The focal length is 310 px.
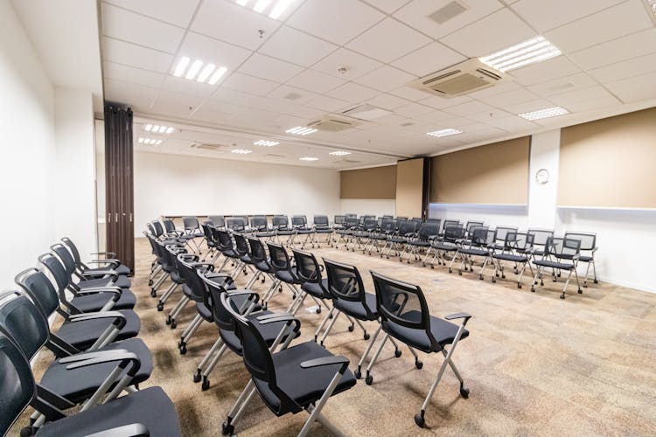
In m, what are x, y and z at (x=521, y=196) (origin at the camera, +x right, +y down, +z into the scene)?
(4.82, -0.55, 7.66)

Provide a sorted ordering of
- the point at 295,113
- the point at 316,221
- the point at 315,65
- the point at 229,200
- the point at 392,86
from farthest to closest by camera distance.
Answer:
the point at 229,200, the point at 316,221, the point at 295,113, the point at 392,86, the point at 315,65

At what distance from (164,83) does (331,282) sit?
401 cm

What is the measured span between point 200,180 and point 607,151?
1187 cm

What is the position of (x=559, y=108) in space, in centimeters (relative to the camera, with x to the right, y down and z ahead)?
(420, -199, 559)

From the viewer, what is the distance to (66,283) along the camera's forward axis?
288cm

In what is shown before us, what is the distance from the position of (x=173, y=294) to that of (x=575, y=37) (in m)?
5.96

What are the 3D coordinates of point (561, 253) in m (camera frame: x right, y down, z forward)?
(4.35, 0.64, 5.75)

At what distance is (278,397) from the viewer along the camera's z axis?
150 centimetres

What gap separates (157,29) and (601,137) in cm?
770

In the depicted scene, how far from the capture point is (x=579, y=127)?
6.42 meters

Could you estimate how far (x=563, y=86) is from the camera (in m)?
4.53

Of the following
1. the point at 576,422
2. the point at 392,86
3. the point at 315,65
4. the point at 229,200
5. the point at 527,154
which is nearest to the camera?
the point at 576,422

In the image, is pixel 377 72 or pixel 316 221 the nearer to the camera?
pixel 377 72

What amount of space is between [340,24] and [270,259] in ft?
9.18

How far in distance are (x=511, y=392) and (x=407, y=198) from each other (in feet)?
29.7

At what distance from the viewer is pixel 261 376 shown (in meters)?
1.58

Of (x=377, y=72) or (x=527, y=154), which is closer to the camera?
(x=377, y=72)

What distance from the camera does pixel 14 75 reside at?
269 centimetres

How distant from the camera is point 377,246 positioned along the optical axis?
941cm

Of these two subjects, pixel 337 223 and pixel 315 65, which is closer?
pixel 315 65

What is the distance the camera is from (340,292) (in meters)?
2.88

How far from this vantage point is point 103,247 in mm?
6117
